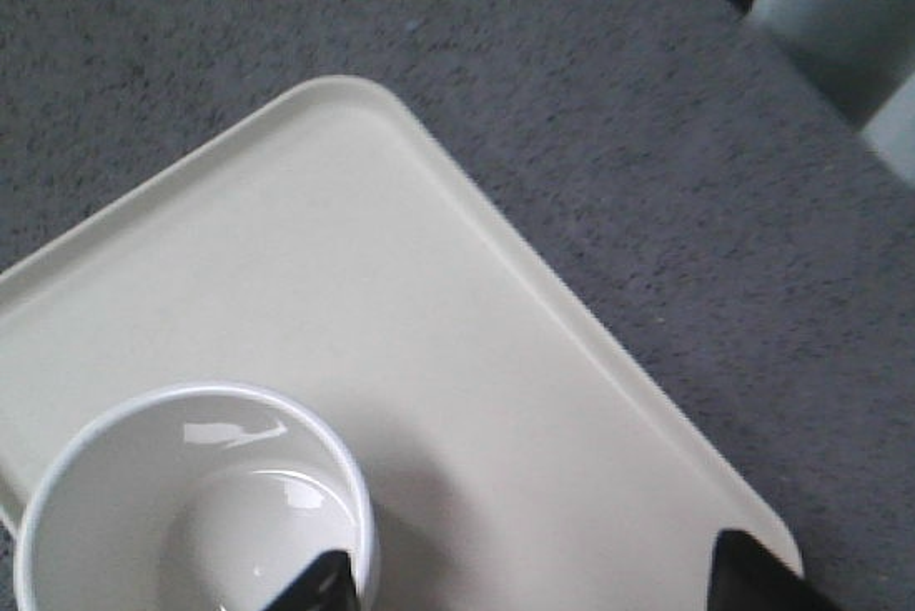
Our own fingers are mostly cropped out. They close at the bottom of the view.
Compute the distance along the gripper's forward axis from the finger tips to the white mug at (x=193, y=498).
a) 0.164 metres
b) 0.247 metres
a
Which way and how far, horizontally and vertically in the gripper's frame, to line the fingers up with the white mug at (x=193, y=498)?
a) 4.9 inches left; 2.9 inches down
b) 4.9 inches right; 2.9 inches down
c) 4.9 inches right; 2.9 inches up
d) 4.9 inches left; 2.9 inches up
a
